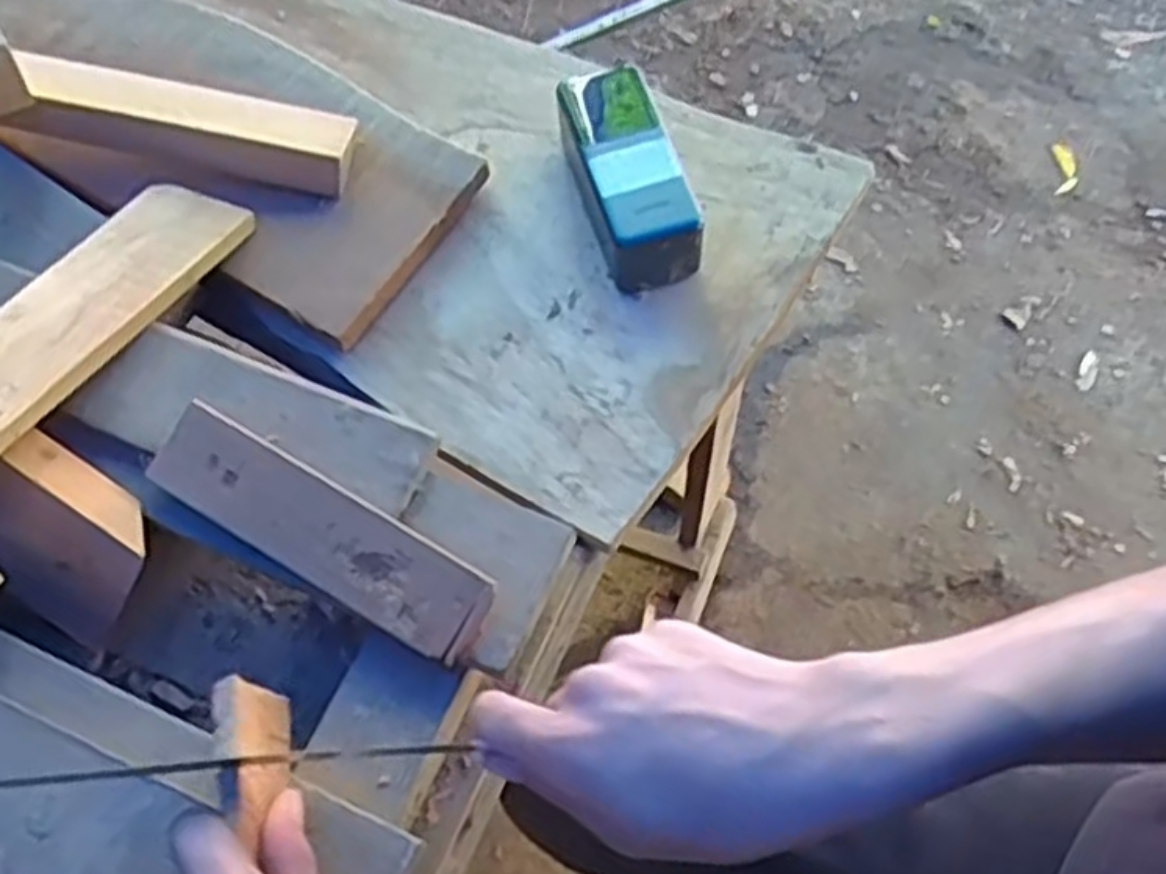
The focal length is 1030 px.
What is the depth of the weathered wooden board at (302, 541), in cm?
49.6
